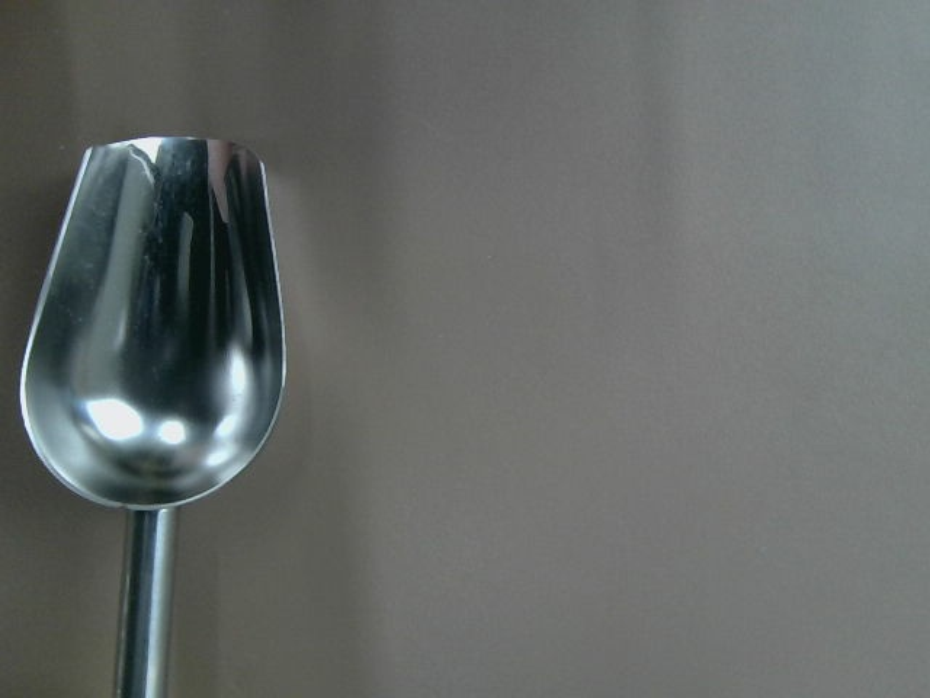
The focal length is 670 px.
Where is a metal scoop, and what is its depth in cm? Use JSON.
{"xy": [153, 367], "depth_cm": 26.7}
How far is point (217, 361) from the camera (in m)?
0.271
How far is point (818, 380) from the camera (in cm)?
30.1
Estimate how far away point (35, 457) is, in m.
0.295
